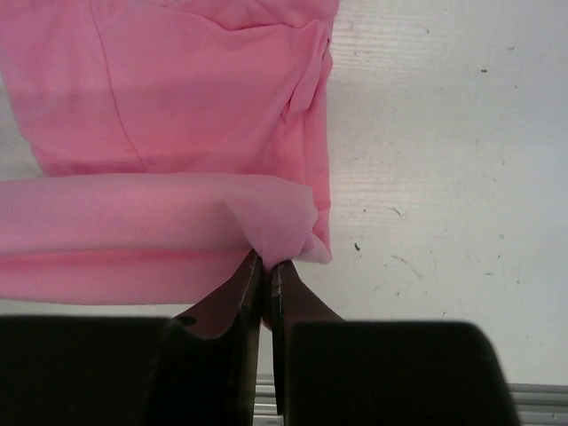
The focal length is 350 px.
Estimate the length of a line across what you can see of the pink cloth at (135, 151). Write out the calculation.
True span ≈ 23.6 cm
Edges: (33, 151), (326, 151)
Span in pixels = 326 - 33 = 293 px
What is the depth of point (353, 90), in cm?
25.9
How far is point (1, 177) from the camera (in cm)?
29.3
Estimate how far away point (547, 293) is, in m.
0.32
